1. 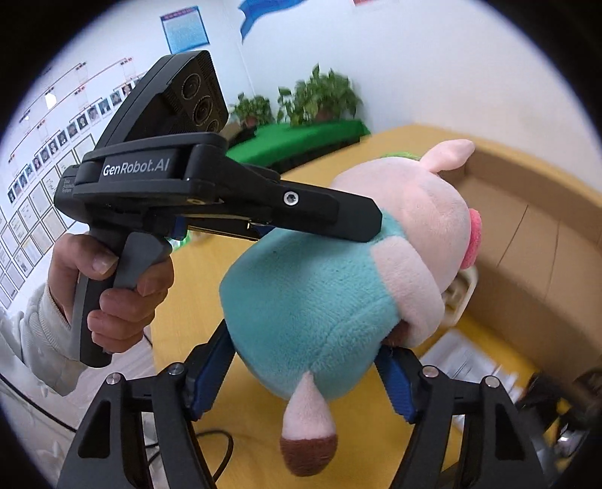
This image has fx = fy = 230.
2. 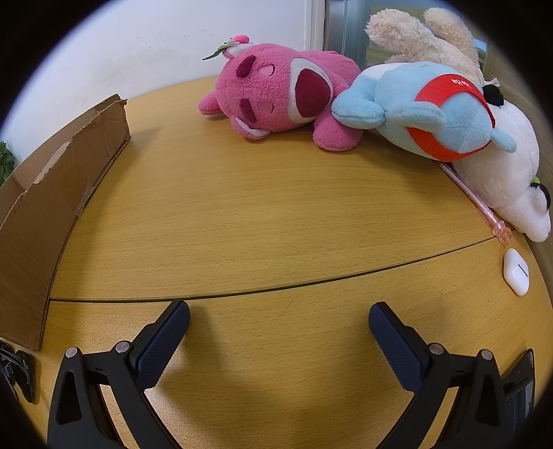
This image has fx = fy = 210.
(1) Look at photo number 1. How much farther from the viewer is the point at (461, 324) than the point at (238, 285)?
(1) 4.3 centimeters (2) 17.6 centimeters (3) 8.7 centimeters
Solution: 3
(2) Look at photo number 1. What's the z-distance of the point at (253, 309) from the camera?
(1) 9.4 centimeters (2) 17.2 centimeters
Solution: 1
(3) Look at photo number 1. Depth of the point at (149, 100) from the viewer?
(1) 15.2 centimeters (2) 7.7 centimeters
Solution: 2
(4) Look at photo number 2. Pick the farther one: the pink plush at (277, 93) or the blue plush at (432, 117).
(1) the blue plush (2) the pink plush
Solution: 2
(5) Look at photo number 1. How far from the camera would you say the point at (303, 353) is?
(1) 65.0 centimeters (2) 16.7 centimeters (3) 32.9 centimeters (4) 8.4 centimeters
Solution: 4
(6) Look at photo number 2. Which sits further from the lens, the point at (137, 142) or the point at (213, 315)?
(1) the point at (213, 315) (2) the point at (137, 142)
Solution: 2
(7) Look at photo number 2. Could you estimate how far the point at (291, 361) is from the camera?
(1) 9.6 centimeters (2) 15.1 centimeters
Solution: 1
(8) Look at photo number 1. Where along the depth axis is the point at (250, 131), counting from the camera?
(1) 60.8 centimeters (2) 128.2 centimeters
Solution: 2
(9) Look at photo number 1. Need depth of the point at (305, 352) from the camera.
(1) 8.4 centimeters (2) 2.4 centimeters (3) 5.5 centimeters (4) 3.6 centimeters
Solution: 1
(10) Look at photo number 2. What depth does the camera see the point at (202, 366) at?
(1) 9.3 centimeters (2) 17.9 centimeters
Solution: 1
